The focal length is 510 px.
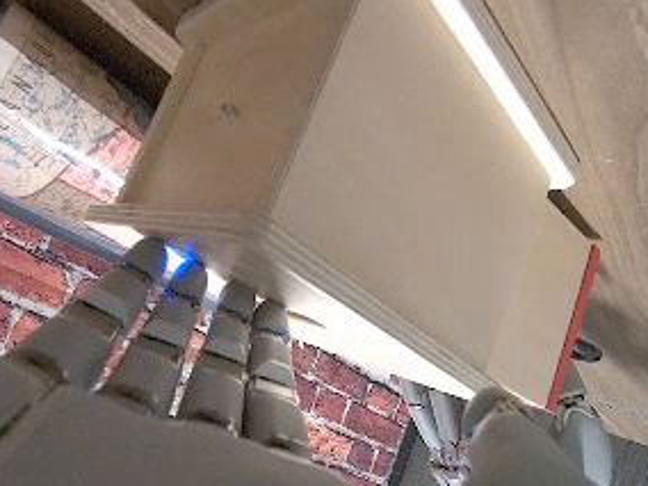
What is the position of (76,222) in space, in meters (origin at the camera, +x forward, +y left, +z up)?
(0.361, 0.183, 0.013)

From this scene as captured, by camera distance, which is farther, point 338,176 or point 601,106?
point 601,106

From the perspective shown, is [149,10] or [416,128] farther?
[149,10]

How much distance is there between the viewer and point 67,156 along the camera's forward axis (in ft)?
0.976

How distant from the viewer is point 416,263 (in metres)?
0.154

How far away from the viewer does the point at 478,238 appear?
0.175 meters

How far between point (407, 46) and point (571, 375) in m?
0.299

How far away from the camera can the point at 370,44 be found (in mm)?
144

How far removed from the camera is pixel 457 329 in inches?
6.54

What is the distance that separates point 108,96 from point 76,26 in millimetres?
53

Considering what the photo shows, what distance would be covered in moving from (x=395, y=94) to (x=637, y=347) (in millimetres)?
384

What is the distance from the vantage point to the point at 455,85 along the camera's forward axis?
0.169 m

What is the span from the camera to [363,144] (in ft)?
0.460

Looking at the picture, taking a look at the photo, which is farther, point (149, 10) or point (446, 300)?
point (149, 10)

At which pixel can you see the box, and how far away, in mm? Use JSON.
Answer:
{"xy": [386, 167], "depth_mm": 146}

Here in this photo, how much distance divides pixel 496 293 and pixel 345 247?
0.074 metres

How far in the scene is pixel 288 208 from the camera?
0.122 m

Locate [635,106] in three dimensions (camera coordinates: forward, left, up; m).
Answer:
(0.197, -0.110, 0.044)
